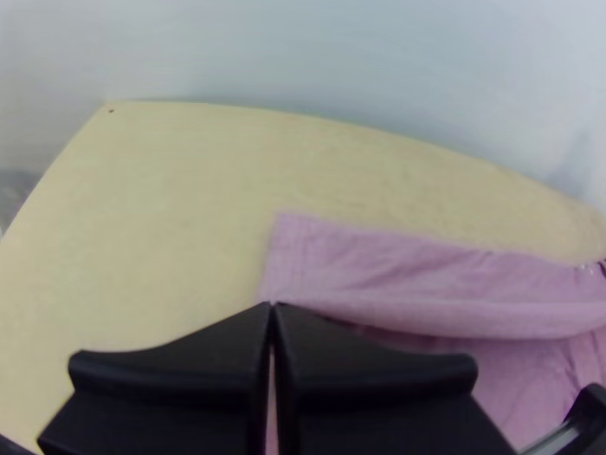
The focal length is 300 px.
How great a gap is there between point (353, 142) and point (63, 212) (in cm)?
31.2

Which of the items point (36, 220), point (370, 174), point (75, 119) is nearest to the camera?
point (36, 220)

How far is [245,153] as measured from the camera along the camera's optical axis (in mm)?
287

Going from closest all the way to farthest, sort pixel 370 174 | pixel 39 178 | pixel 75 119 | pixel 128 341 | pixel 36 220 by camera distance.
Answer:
1. pixel 128 341
2. pixel 36 220
3. pixel 370 174
4. pixel 75 119
5. pixel 39 178

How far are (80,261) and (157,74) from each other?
0.852 ft

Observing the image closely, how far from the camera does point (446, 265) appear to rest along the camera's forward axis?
0.770ft

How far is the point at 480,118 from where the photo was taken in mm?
369

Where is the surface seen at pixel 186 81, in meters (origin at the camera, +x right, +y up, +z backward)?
(-0.143, 0.188, -0.326)

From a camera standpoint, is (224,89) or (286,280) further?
(224,89)

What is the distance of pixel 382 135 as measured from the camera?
1.171ft

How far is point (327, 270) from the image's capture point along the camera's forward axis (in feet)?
0.701

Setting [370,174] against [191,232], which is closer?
[191,232]

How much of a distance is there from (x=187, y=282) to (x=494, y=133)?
47.0 cm

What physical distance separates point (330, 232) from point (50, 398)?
0.241m

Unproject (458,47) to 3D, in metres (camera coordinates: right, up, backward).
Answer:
(0.206, 0.228, -0.294)

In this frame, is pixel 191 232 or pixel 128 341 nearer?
pixel 128 341

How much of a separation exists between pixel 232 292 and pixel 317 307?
2.28 inches

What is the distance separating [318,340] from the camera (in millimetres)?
63

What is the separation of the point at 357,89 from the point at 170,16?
0.247 m

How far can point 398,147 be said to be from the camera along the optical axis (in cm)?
34.6

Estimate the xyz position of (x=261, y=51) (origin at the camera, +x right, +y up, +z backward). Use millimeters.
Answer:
(-44, 208, -308)

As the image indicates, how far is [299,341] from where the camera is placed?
0.204 feet

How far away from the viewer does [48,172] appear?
0.231m
